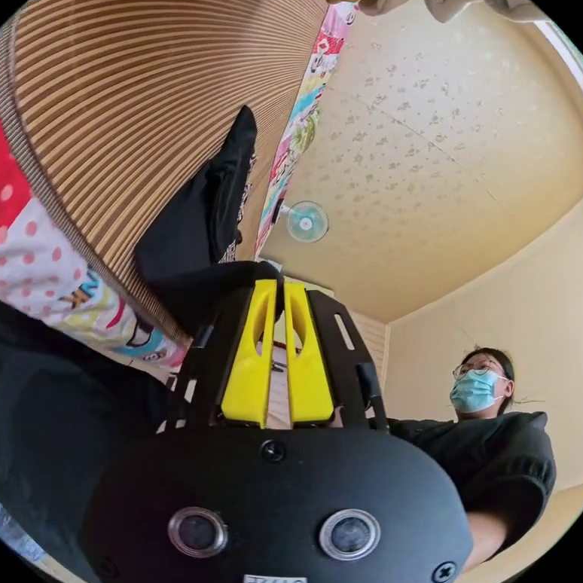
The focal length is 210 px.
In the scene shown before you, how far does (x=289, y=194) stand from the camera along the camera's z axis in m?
1.854

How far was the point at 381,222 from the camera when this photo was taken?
1.855 meters

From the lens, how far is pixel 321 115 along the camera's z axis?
1.178 metres

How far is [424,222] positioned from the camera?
66.45 inches

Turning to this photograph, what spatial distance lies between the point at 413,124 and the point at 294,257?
1.949m

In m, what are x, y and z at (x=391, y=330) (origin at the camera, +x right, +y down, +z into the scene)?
(1.702, 0.664, 3.370)

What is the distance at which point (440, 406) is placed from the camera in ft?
6.279

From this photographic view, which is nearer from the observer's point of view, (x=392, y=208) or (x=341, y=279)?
(x=392, y=208)

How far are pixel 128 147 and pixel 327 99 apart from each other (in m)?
1.545

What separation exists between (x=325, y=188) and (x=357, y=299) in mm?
1841

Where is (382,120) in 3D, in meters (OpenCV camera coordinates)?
(0.640, -1.167, 1.101)

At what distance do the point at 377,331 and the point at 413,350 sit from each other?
0.788 metres

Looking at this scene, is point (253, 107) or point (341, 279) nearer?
point (253, 107)

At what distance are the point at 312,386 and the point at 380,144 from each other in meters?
1.745

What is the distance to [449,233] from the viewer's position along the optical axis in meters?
1.670

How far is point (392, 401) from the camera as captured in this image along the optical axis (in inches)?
108.32

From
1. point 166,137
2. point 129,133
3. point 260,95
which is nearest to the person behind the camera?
point 129,133

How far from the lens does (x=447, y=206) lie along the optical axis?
1470mm

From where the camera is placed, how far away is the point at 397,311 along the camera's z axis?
3.066m

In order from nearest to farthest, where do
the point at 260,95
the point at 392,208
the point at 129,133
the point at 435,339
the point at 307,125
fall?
1. the point at 129,133
2. the point at 260,95
3. the point at 307,125
4. the point at 392,208
5. the point at 435,339

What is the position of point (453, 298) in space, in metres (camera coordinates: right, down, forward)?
(2.040, 0.100, 2.221)

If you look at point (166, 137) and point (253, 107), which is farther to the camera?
point (253, 107)

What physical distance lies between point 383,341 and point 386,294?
1044mm
